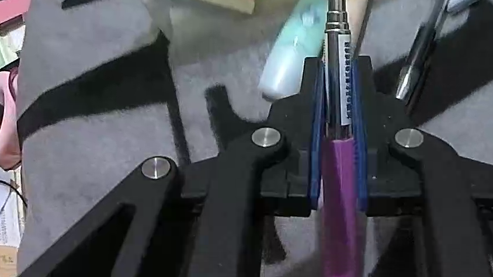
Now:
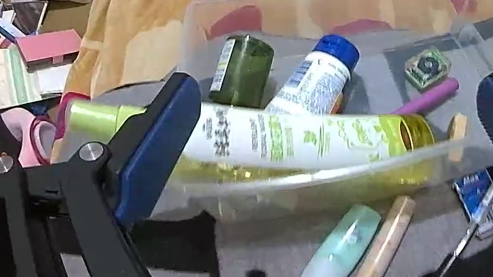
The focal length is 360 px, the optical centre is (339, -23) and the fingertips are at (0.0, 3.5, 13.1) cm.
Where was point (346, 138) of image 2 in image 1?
out of view
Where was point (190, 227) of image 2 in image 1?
[143, 60]
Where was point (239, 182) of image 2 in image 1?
out of view
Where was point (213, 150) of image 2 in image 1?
out of view
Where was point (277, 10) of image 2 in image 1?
out of view
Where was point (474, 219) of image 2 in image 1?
out of view
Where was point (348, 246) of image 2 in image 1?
[306, 29]
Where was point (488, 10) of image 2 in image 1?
out of view
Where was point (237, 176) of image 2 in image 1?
out of view
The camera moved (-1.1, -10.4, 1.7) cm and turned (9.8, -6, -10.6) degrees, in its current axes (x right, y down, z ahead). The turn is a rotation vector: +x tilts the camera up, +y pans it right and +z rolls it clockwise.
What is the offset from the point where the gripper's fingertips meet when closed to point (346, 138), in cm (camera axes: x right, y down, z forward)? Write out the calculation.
Match in image 1: out of view, so can't triangulate
Depth ≈ 18.7 cm
Right of the camera ≈ 0.4 cm
Down from the camera ≈ 9.0 cm
Offset = (right, down, depth) - fingertips = (0.4, 9.0, 18.7) - (0.0, 3.5, 13.1) = (0.4, 5.5, 5.6) cm
Would closing now pinch that exact spot? no
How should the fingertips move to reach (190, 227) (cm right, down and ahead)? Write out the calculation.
Match in image 1: (143, 60)
Lens distortion: too large to triangulate
Depth ≈ 17.9 cm
Right of the camera ≈ -9.9 cm
Down from the camera ≈ 16.5 cm
Offset = (right, down, depth) - fingertips = (-9.9, 16.5, 17.9) - (0.0, 3.5, 13.1) = (-9.9, 13.0, 4.8) cm
Would closing now pinch that exact spot? no
